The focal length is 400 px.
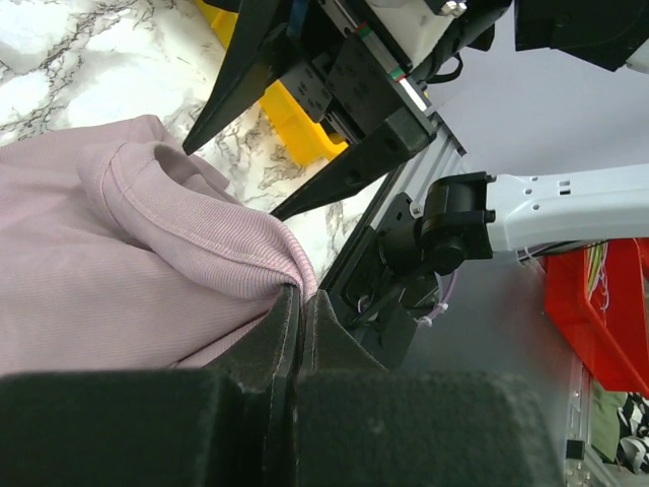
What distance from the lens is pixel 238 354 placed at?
85 mm

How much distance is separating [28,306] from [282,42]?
202 mm

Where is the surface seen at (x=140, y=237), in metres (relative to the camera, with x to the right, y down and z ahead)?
(-0.096, -0.005, 0.203)

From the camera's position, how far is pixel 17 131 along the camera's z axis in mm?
287

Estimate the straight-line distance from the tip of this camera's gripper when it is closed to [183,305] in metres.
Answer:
0.080

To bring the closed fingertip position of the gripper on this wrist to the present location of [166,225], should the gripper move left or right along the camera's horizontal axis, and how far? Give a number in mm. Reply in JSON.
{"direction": "left", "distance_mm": 70}

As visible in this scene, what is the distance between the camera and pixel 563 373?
71.1 cm

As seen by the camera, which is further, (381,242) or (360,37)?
(381,242)

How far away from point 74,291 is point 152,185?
0.076 m

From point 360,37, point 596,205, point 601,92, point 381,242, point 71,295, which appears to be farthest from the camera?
point 601,92

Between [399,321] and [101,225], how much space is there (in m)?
0.341

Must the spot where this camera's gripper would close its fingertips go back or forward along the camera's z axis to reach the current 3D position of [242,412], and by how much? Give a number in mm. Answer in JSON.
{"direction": "back", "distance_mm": 105}

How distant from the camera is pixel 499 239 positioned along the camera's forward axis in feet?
1.216

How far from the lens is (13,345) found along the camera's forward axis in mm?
216

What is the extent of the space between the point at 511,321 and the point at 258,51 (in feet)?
1.981

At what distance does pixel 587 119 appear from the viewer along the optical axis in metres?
0.579

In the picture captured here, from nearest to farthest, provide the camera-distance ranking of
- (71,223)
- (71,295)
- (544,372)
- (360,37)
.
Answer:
(360,37) < (71,295) < (71,223) < (544,372)

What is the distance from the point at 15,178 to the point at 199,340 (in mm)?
180

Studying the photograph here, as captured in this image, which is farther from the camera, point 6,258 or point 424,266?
point 424,266

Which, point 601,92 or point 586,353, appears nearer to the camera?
point 601,92

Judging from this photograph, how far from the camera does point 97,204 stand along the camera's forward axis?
0.222 metres

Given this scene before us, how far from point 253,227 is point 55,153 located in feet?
0.716

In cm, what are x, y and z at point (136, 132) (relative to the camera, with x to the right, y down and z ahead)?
(-15.2, -9.3, 31.5)

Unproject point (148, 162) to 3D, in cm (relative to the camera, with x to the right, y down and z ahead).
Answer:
(-9.9, -4.7, 21.9)

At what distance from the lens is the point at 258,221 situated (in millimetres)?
160

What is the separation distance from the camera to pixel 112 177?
0.706ft

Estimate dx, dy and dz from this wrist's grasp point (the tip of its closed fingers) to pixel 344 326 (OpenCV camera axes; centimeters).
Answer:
(2.5, 6.5, 27.8)
